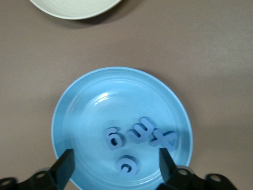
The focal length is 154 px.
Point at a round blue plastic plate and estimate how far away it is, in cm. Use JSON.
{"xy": [79, 115], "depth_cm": 23.1}
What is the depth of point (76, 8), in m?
0.219
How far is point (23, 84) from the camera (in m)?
0.258
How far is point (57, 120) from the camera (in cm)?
21.8
